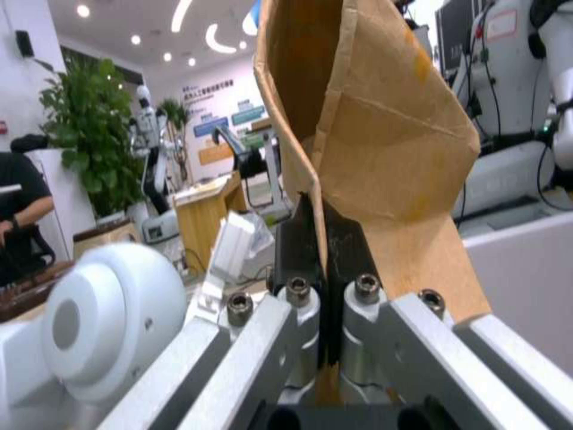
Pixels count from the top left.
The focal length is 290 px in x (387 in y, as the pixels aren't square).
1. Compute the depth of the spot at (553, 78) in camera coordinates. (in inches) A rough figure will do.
34 in.
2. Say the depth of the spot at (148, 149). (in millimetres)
2984 mm.
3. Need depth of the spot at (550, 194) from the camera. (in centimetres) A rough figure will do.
104 cm.
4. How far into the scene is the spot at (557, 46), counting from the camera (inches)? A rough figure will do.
33 in.
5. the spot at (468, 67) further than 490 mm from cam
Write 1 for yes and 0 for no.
1
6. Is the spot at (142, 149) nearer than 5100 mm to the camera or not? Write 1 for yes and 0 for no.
1
